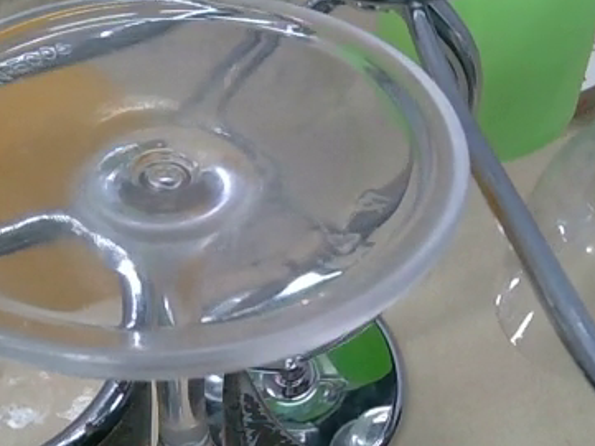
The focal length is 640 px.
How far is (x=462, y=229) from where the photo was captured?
0.464 m

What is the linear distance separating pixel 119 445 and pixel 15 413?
13.00 inches

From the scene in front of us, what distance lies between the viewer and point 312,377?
1.243 feet

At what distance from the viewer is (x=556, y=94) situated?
9.71 inches

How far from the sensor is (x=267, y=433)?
9.9cm

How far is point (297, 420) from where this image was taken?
36.7 centimetres

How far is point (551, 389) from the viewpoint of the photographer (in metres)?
0.411

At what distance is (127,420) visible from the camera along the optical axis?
4.06 inches

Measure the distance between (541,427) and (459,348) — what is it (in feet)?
0.219

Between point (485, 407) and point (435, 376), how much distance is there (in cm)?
3.4

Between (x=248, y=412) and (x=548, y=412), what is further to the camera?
(x=548, y=412)

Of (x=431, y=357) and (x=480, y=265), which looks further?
(x=480, y=265)

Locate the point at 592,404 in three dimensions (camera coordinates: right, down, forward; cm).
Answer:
(18.2, 11.3, 40.9)

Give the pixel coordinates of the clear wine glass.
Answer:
(160, 186)

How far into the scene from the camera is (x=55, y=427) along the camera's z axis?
371 mm

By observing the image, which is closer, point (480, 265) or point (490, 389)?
point (490, 389)

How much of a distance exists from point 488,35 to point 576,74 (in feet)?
0.153

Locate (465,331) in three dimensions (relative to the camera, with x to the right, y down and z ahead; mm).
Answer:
(108, 71, 426)
